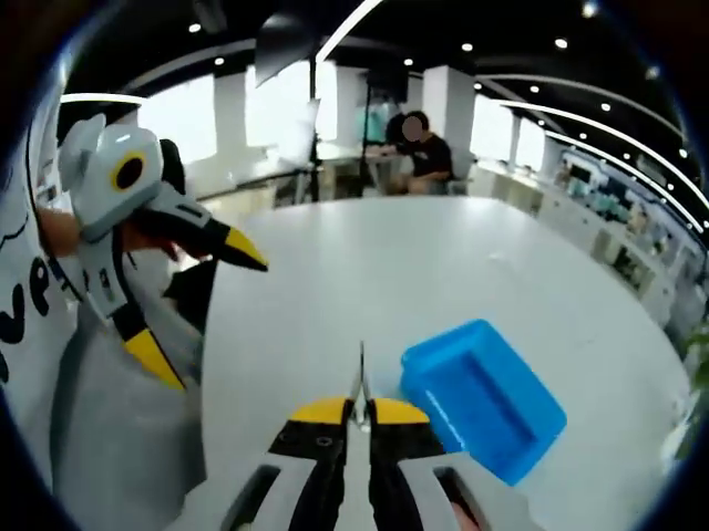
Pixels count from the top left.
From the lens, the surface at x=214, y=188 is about 3.15 metres away.
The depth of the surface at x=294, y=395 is 0.23 metres.
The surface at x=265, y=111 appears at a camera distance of 2.66 metres.
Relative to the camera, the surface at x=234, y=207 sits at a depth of 2.70 metres.
